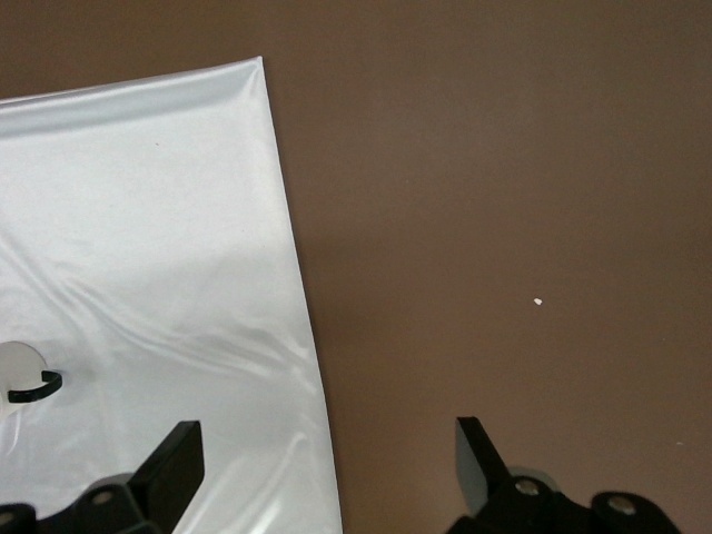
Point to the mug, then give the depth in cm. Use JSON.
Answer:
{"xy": [21, 374], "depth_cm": 53.7}

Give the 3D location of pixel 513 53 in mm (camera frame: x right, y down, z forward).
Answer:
(186, -259, 514)

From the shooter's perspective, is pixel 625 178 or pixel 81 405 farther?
pixel 81 405

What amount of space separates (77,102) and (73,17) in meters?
0.10

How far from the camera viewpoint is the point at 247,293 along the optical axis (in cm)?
56.7

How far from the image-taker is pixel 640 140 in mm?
530

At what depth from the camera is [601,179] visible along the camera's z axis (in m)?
0.54

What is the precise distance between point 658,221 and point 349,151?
0.40 meters

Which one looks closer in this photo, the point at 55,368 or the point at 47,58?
the point at 47,58

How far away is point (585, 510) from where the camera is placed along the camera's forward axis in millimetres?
103

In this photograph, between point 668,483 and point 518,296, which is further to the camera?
point 668,483

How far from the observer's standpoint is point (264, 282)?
0.56 m

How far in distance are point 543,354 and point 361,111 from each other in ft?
1.31

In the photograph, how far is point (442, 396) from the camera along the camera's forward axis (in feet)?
1.94

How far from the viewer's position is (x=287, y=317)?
572mm

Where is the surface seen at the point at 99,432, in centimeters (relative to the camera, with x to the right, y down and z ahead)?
(-36.6, 23.1, 60.3)

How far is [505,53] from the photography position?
1.687 ft

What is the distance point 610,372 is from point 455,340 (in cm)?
21.8
